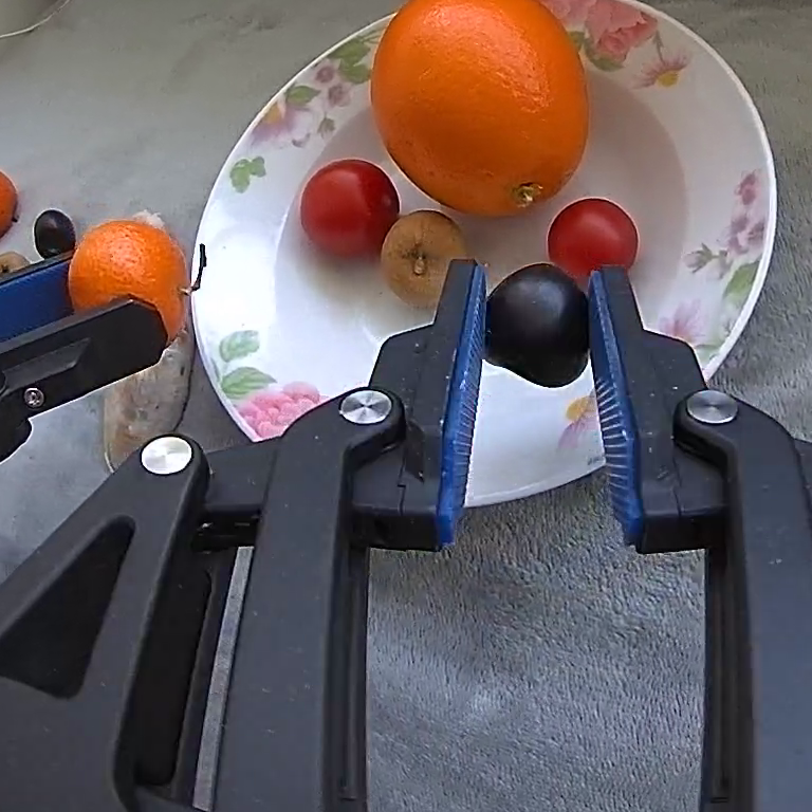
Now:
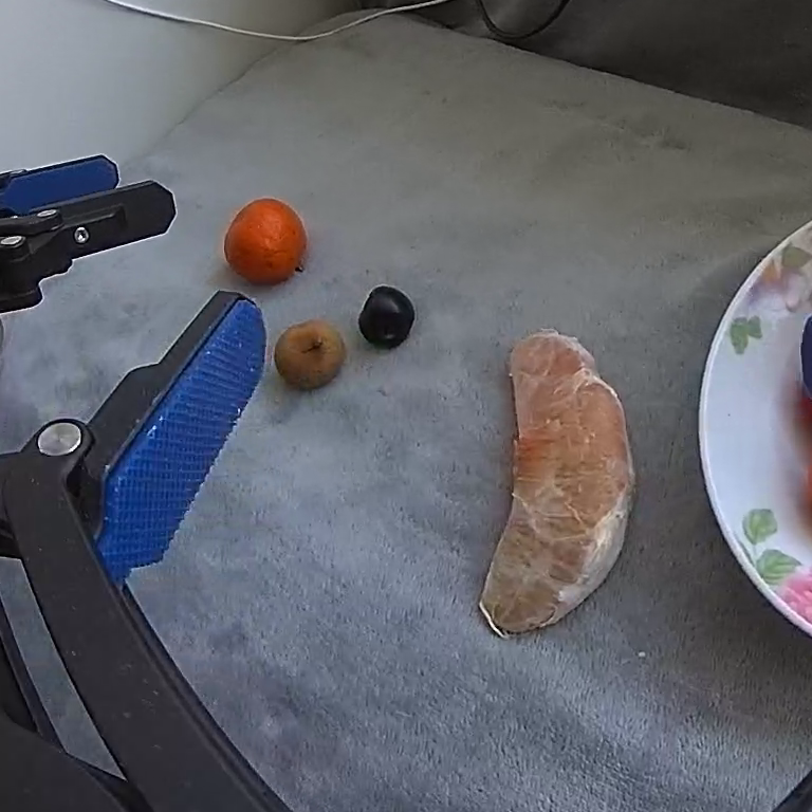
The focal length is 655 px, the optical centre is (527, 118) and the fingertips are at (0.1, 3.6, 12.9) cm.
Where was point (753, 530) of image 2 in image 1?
[230, 350]
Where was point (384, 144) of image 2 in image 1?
[74, 99]
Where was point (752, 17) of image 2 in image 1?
out of view
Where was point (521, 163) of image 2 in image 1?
[158, 80]
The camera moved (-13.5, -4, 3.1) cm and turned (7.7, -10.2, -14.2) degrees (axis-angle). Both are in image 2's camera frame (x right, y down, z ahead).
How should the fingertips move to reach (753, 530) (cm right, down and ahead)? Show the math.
In image 1: (230, 350)
Lens distortion: too large to triangulate
Depth by eye: about 14.4 cm
Right of the camera: about 6.1 cm
Down from the camera: about 11.2 cm
Offset = (right, down, depth) - fingertips = (6.1, 11.2, 14.4) - (0.1, 3.6, 12.9) = (6.0, 7.6, 1.5) cm
If I closed now, would that point be between the fingertips? no
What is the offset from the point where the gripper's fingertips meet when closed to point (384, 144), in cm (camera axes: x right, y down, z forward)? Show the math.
In image 1: (74, 99)
Lens distortion: too large to triangulate
Depth by eye: about 35.1 cm
Right of the camera = (x - centre x) * depth / focal length = (384 - 527) * 35.1 / 655 = -7.7 cm
Down from the camera = (y - centre y) * depth / focal length = (144 - 118) * 35.1 / 655 = 1.4 cm
Offset = (right, down, depth) - fingertips = (-7.7, 1.4, 35.1) - (0.1, 3.6, 12.9) = (-7.8, -2.2, 22.2) cm
If I closed now, would that point be between the fingertips? no
